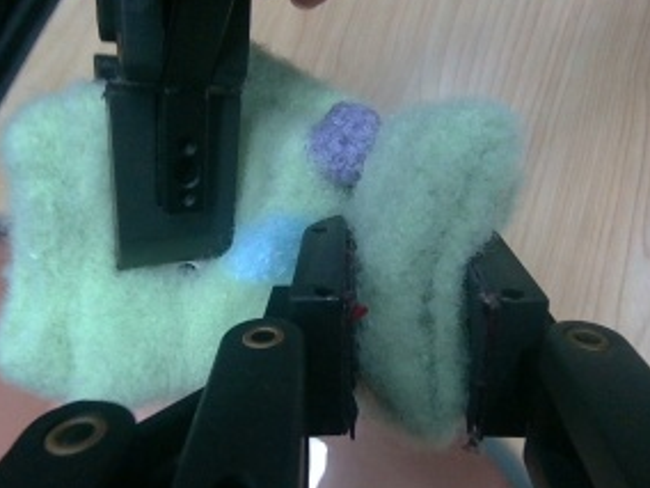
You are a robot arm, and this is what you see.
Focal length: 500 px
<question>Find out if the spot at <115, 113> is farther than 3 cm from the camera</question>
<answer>yes</answer>
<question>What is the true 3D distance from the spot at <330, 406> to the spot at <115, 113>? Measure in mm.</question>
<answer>60</answer>
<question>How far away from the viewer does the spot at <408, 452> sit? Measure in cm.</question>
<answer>20</answer>
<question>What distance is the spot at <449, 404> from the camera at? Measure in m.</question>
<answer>0.08</answer>
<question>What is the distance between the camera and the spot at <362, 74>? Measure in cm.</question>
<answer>28</answer>
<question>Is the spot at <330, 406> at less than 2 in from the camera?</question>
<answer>no</answer>
